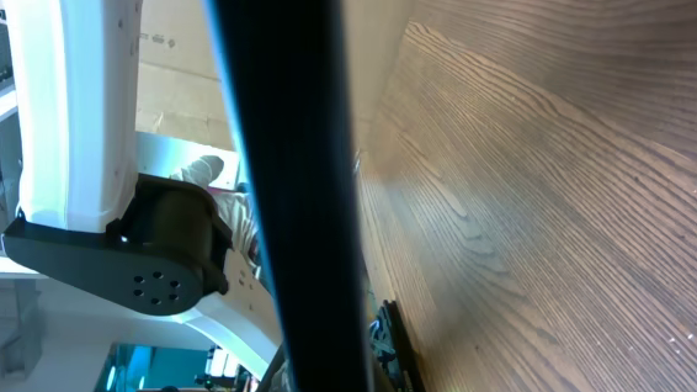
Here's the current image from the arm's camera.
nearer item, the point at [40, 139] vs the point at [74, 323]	point at [40, 139]
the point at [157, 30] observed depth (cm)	76.9
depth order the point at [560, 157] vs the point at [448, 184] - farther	point at [448, 184]
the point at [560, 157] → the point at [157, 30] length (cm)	75.7
